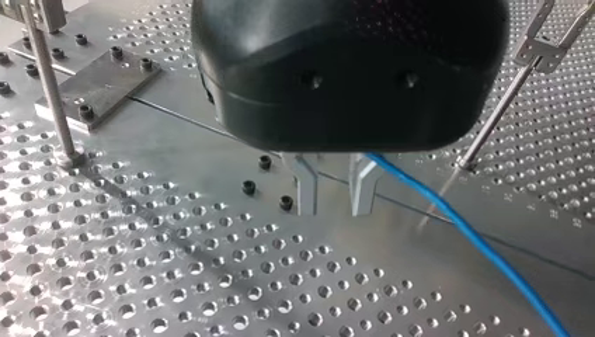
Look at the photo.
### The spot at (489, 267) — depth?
12.3in

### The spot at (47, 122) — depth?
12.8in

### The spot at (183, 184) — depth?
12.2in

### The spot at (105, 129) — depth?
13.1in

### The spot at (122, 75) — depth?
14.7in

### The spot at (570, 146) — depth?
17.1in

